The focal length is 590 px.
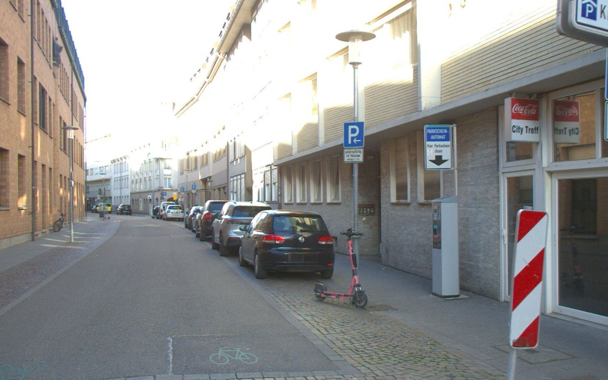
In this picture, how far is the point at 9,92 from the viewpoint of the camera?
2236cm

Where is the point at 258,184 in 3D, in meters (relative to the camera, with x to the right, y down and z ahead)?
(-2.47, -0.26, 31.53)

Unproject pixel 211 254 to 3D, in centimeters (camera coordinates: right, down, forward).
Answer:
(-294, 193, 1867)

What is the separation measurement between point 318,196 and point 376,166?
4.06 metres

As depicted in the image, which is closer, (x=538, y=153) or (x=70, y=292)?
(x=538, y=153)

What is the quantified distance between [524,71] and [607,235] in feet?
47.1

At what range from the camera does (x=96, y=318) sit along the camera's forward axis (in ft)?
27.2

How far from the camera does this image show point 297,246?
41.1 feet

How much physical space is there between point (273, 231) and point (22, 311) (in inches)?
202

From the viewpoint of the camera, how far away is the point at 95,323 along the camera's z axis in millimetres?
7875

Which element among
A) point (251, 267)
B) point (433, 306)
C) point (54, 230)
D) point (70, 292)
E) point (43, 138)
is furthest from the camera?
point (54, 230)

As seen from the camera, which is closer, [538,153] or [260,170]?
[538,153]

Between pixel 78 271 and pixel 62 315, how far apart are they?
6.02m

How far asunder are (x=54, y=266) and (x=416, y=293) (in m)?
10.3

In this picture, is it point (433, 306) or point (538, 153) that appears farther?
point (433, 306)

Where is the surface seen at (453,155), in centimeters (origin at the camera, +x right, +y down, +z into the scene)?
(263, -58, 1026)

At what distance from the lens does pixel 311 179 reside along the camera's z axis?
2150 cm

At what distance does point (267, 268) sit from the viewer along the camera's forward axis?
12661 millimetres

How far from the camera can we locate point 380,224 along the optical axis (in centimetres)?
1785

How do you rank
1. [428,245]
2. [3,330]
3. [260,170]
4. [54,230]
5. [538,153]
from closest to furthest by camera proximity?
[3,330], [538,153], [428,245], [260,170], [54,230]

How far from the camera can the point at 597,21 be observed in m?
4.53

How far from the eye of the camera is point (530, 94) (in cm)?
859

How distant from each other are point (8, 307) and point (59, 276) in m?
4.02
